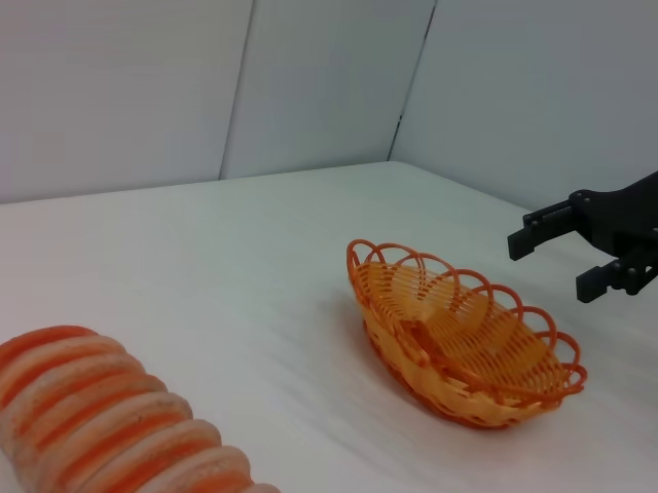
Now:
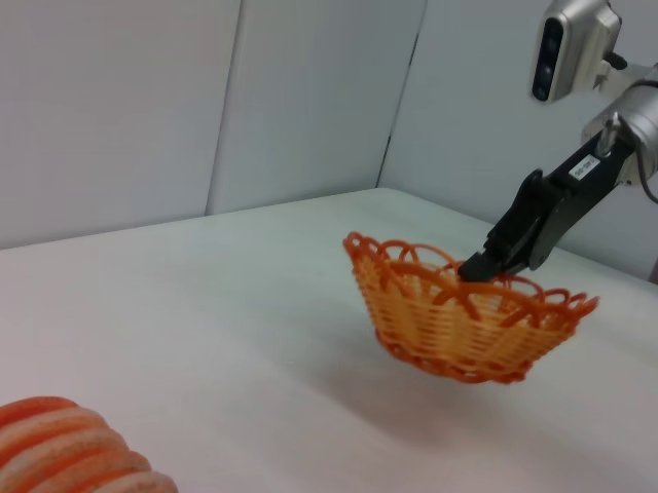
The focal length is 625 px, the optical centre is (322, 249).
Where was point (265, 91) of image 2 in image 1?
[281, 59]
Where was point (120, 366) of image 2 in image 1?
[137, 310]
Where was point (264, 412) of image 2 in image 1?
[272, 357]
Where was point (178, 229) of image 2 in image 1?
[192, 191]
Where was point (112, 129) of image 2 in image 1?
[131, 90]
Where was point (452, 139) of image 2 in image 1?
[464, 115]
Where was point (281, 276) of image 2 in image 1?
[291, 239]
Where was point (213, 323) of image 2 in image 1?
[225, 277]
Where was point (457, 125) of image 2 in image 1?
[469, 101]
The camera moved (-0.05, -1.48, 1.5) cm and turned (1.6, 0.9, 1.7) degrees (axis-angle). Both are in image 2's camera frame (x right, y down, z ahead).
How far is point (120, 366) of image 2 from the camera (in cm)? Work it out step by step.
In image 1: (137, 310)
Lens distortion: small
Without the rotation = (137, 310) rotated by (-1.6, -0.9, -1.7) degrees = (128, 334)
Shift in y = 334 - 366 = -32 px
Pixels from centre = 334 - 249 = 85 px
Depth = (focal length * move down - pixels from centre * move ahead) / shift = (625 * (-1.48) - 85 * 1.5) / (-32) = (-925 - 127.5) / (-32) = -1052.5 / (-32) = 32.9 cm
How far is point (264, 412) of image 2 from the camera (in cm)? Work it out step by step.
In image 1: (272, 357)
Lens distortion: small
Without the rotation = (272, 357) rotated by (-1.6, -0.9, -1.7) degrees = (265, 377)
Shift in y = 377 - 412 = -35 px
Pixels from centre = 377 - 249 = 128 px
Depth = (focal length * move down - pixels from centre * move ahead) / shift = (625 * (-1.48) - 128 * 1.5) / (-35) = (-925 - 192) / (-35) = -1117 / (-35) = 31.9 cm
